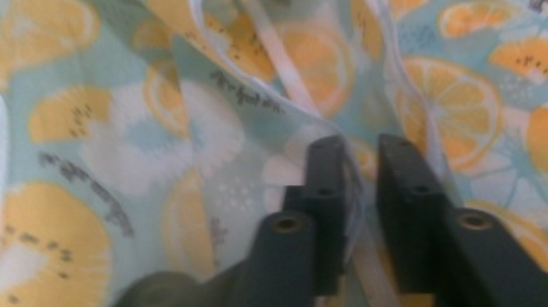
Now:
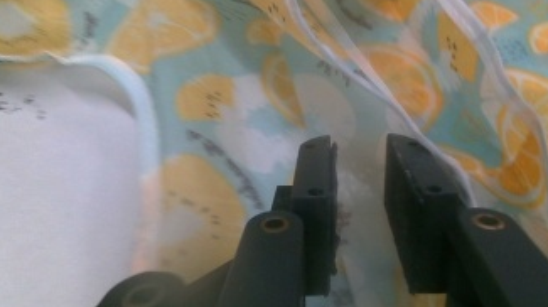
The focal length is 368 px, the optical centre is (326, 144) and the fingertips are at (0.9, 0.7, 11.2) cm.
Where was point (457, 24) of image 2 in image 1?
[370, 9]
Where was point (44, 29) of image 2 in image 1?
out of view
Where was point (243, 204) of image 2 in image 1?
[109, 233]
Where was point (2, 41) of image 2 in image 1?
out of view
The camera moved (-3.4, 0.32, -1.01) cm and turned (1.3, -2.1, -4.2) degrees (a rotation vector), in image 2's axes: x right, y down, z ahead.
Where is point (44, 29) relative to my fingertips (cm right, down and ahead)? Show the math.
Same point in image 1: out of view, so can't triangulate
Estimated depth ≈ 16.7 cm
Right of the camera = (x - centre x) · depth / focal length = (44 - 326) · 16.7 / 368 = -12.8 cm
Down from the camera = (y - centre y) · depth / focal length = (29 - 144) · 16.7 / 368 = -5.2 cm
Offset = (right, down, depth) - fingertips = (-12.8, -5.2, 16.7) - (0.9, 0.7, 11.2) = (-13.7, -5.9, 5.5) cm
Between the fingers? no
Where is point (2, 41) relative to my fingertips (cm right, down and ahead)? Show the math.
Same point in image 1: out of view, so can't triangulate
Estimated depth ≈ 16.5 cm
Right of the camera ≈ -14.7 cm
Down from the camera ≈ -4.7 cm
Offset = (right, down, depth) - fingertips = (-14.7, -4.7, 16.5) - (0.9, 0.7, 11.2) = (-15.6, -5.4, 5.3) cm
Between the fingers? no
